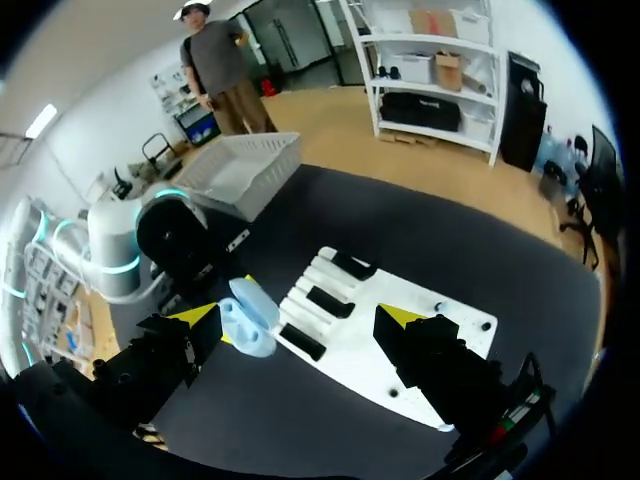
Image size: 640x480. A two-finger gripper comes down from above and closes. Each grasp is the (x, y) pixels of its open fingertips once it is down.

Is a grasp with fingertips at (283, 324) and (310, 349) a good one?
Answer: No

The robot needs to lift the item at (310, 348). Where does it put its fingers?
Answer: [[298, 356], [316, 330]]

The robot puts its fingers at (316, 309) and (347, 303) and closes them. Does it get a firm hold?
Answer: No

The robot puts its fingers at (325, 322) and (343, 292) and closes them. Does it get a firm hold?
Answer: Yes

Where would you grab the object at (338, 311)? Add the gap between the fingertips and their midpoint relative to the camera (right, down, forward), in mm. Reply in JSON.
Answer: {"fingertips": [[323, 319], [340, 293]], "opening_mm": 42, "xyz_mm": [34, 96, 267]}

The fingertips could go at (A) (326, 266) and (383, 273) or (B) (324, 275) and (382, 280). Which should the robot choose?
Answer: A

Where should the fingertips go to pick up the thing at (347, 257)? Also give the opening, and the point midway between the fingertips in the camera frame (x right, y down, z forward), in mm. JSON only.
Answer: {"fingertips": [[347, 282], [362, 258]], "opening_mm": 42, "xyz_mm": [68, 51, 288]}

